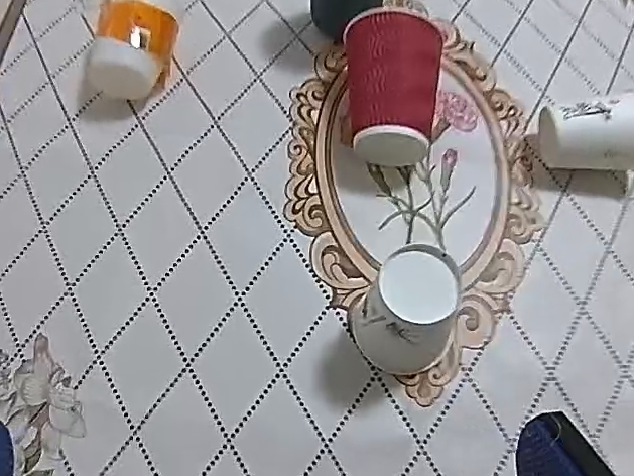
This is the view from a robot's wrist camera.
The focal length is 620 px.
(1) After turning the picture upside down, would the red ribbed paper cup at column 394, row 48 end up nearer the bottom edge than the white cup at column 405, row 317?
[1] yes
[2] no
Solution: 1
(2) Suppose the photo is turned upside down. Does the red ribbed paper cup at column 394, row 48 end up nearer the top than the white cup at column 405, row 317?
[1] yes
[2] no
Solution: 2
